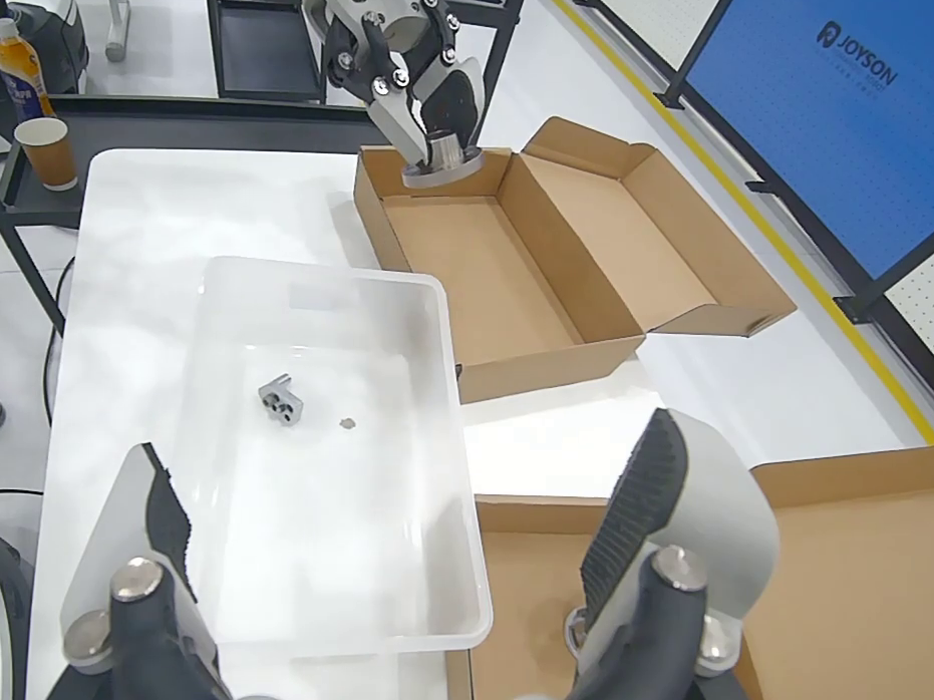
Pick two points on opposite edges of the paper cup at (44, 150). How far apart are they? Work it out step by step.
Physical size ≈ 12.0 cm
Edges: (38, 117), (53, 191)
Apparent size = √((53 − 38)² + (191 − 117)²) = 76 px
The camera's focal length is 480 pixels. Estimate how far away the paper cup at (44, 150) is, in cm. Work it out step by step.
Depth = focal length × physical size ÷ apparent size = 480 × 12.0 ÷ 76 = 75.8 cm
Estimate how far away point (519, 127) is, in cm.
201.3
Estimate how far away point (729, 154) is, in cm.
215.2
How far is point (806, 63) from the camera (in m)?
1.725
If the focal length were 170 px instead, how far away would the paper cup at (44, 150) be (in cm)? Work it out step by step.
Depth = focal length × physical size ÷ apparent size = 170 × 12.0 ÷ 76 = 26.8 cm
